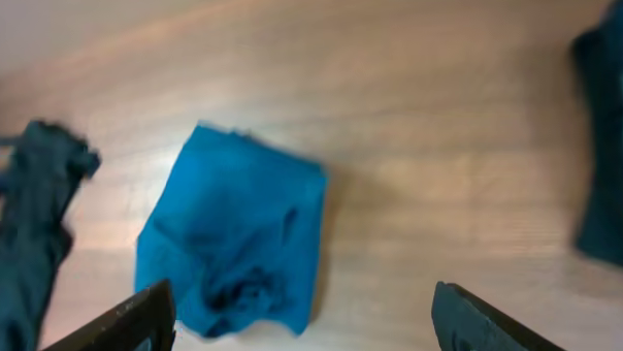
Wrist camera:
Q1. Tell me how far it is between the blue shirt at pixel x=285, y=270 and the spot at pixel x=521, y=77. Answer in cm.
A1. 30.8cm

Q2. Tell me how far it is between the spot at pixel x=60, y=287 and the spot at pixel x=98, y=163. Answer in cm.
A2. 21.0cm

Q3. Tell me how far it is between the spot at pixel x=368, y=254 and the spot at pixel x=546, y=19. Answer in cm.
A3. 29.8cm

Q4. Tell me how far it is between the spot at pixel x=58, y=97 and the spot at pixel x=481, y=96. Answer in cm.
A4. 73.3cm

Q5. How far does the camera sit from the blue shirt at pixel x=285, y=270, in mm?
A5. 350mm from the camera.

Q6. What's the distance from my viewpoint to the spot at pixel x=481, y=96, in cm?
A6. About 34.1cm from the camera.

